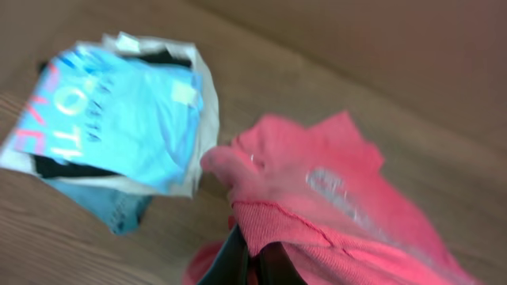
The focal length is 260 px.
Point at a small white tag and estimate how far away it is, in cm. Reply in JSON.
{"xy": [185, 93], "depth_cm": 38.5}
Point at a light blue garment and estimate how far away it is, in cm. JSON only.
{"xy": [116, 106], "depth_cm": 35.2}
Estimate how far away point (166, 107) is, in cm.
37.2
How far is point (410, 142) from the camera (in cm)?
56.9
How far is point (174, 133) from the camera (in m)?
0.375
